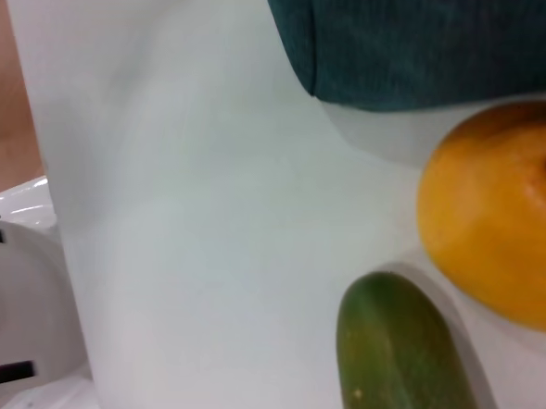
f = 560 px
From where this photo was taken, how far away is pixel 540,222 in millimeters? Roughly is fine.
138 millimetres
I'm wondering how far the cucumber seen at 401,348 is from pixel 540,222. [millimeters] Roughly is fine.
58 millimetres
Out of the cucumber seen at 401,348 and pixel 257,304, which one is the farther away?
pixel 257,304
